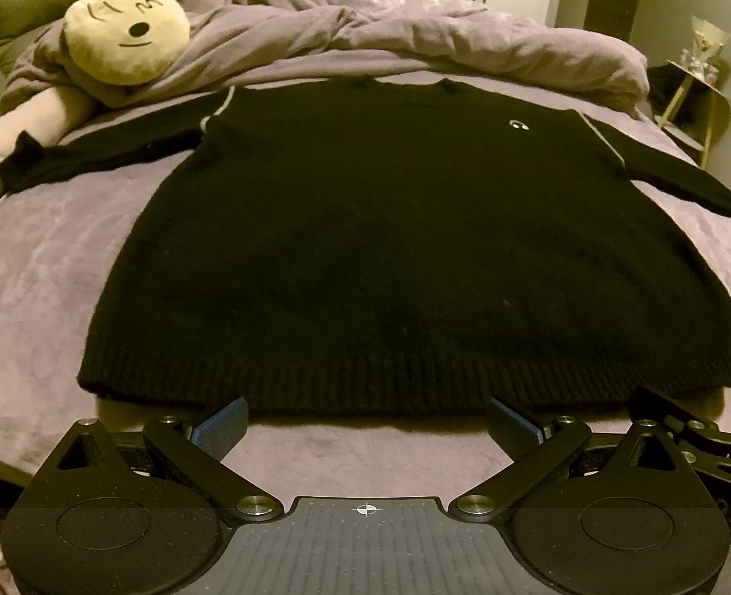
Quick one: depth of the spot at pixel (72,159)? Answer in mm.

About 395 millimetres.

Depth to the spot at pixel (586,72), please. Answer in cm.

About 61.9 centimetres.

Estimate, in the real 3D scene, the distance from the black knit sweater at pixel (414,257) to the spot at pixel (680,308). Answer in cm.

About 25.6 centimetres.

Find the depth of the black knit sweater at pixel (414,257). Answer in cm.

About 26.4 centimetres.

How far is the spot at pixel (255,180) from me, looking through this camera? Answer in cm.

About 32.9 centimetres.

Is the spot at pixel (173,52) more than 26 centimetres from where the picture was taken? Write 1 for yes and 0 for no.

1

